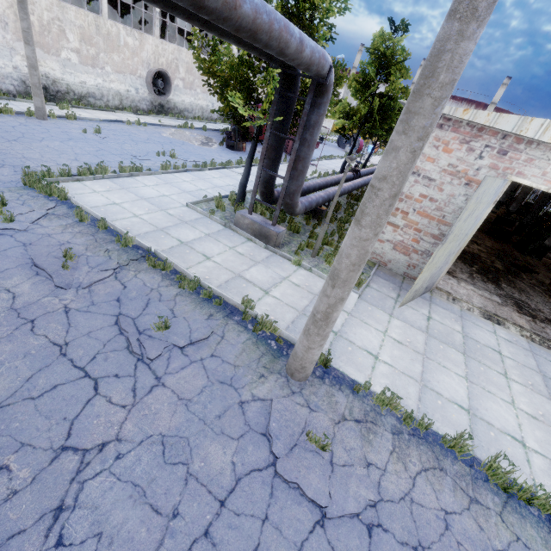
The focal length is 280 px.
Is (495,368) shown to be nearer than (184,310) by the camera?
No

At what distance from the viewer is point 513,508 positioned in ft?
13.9

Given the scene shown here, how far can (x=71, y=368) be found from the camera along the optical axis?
422cm

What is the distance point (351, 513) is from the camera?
359 centimetres

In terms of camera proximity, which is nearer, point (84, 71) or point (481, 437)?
point (481, 437)

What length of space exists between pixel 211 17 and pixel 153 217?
6.13 metres

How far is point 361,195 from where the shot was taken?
1812 cm

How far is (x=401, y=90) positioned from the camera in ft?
62.5

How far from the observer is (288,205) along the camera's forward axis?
9312mm

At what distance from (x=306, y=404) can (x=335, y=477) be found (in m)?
1.11

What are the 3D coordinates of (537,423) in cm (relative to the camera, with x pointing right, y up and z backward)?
(557, -314, -585)

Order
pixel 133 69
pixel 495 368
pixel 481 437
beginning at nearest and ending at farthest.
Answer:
pixel 481 437, pixel 495 368, pixel 133 69

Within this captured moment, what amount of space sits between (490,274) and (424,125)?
1287cm

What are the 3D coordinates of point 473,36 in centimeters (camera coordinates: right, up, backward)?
(180, 217, -250)

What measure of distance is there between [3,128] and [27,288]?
11.6 meters

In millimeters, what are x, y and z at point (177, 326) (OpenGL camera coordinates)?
(-1913, -1003, -5395)

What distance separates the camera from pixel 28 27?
12414 millimetres

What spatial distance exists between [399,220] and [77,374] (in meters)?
9.70

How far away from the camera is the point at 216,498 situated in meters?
3.39

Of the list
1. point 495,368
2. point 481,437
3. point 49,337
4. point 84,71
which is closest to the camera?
point 49,337

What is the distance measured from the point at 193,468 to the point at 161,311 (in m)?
2.97

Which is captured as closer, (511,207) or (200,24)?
(200,24)

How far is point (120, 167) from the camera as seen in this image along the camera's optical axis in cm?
1087
